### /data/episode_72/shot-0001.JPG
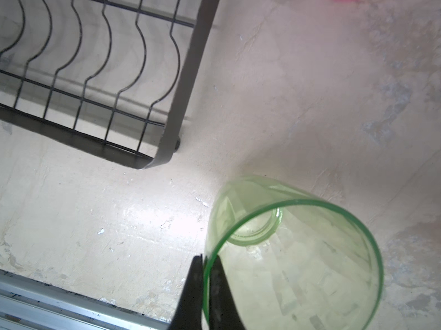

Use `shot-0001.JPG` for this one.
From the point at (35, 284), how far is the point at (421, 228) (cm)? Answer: roughly 44.7 cm
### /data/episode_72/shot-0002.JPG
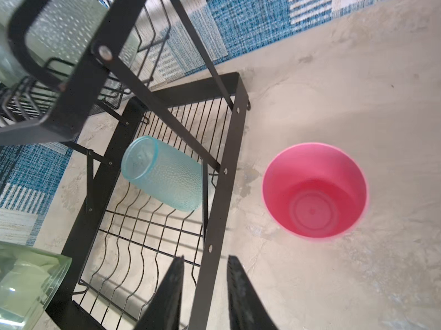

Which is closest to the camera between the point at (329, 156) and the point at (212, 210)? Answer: the point at (329, 156)
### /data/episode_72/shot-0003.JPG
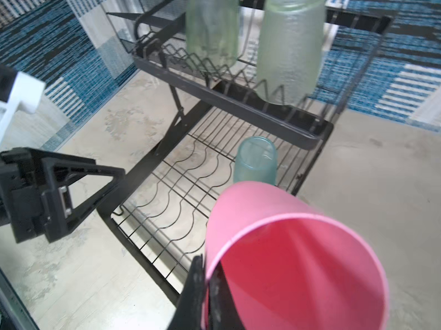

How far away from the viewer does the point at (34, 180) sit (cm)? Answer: roughly 15.3 cm
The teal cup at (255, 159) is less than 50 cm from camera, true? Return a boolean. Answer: true
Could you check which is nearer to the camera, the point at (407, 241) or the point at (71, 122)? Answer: the point at (407, 241)
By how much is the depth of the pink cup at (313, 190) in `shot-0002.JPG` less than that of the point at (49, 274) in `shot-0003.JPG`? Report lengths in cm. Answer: 10.5 cm
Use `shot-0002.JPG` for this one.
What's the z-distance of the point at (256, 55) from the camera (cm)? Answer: roughly 40.0 cm
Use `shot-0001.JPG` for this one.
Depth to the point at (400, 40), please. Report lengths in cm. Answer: roughly 19.1 cm
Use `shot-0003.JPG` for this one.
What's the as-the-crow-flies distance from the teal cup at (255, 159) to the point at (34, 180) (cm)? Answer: roughly 25.3 cm
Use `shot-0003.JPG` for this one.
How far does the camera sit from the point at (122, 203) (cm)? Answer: roughly 39.7 cm
